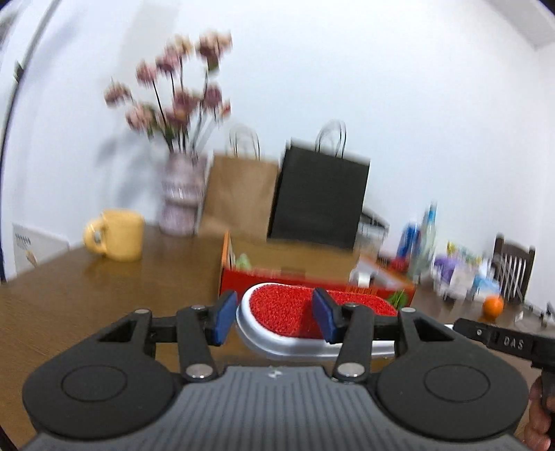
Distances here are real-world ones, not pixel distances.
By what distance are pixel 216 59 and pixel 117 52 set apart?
599mm

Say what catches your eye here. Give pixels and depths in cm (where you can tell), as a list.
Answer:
- open red box (312, 278)
- brown bag (239, 194): 75.3 cm
- lint brush (284, 309)
- wooden table (87, 298): 27.6 cm
- black bag (319, 194): 72.9 cm
- yellow mug (120, 234): 42.4 cm

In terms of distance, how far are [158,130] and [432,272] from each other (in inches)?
35.67

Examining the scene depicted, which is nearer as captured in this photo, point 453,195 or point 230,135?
point 230,135

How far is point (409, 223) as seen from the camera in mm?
884

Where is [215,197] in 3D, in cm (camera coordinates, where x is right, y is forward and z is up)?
(-18.6, 76.2, 10.1)

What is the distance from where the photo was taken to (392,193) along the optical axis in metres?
0.86

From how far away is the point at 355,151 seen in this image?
2.697 ft

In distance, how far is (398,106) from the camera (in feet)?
2.63

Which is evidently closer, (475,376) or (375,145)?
(475,376)

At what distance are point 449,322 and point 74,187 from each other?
1238 millimetres

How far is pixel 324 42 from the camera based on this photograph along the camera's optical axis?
2.426ft

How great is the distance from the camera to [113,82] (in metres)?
0.70

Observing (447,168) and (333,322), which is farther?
(447,168)

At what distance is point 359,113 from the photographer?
79.8 cm

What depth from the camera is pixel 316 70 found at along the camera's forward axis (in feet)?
2.49

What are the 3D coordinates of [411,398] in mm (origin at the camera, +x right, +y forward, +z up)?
(31, 44, -38)

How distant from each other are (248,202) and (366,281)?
410 mm
